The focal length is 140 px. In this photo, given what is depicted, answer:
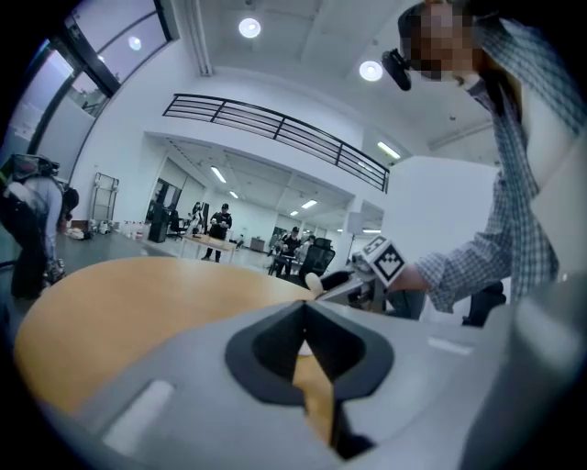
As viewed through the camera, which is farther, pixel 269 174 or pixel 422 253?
pixel 269 174

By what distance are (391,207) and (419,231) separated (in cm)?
97.4

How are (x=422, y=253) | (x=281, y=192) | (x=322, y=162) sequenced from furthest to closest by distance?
(x=281, y=192)
(x=322, y=162)
(x=422, y=253)

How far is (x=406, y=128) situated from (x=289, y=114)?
313.4cm

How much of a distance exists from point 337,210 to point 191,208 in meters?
4.668

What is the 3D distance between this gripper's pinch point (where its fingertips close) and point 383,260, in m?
0.151

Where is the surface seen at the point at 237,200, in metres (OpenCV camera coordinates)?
(-2.019, -1.081, 4.410)

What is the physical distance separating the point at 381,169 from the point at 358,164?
2.904 ft

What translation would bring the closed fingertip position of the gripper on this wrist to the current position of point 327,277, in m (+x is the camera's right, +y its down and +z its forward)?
(0.059, 0.044, 0.176)

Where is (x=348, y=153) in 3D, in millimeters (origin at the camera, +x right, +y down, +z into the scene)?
(1193, -1830, 2852)

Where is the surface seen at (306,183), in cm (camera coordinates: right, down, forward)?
(24.1, -117.6, 317.9)

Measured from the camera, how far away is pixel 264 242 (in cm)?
464.3

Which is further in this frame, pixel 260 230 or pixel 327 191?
pixel 260 230

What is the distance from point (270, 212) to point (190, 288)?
4.510m

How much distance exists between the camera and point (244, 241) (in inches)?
176.11

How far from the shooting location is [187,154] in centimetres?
280.0

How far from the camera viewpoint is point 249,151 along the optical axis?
2232 millimetres

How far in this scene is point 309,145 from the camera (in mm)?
2652

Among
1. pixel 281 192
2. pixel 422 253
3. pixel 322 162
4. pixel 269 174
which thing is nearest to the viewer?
pixel 422 253

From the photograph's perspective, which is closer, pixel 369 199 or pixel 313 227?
pixel 369 199

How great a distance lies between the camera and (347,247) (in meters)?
2.495

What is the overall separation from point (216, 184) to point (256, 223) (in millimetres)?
1928

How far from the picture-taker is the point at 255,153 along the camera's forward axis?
2.260m

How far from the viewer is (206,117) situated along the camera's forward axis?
205.1cm

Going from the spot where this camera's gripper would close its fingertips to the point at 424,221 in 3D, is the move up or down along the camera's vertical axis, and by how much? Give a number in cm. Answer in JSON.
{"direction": "up", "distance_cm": 24.4}

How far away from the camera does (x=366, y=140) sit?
10.784ft

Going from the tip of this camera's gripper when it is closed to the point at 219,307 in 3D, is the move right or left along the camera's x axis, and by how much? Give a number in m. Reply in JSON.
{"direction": "left", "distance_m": 0.233}
